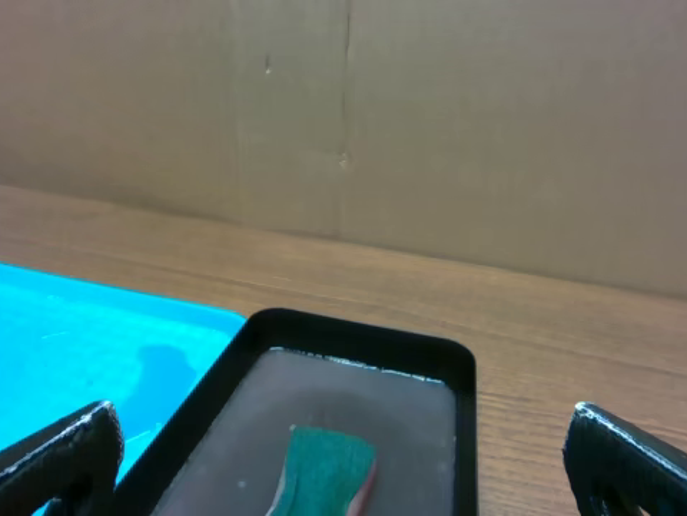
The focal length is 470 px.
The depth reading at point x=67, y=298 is 18.4 inches.
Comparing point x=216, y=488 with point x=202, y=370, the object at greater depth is point x=202, y=370.
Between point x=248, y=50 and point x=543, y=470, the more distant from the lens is point x=248, y=50.
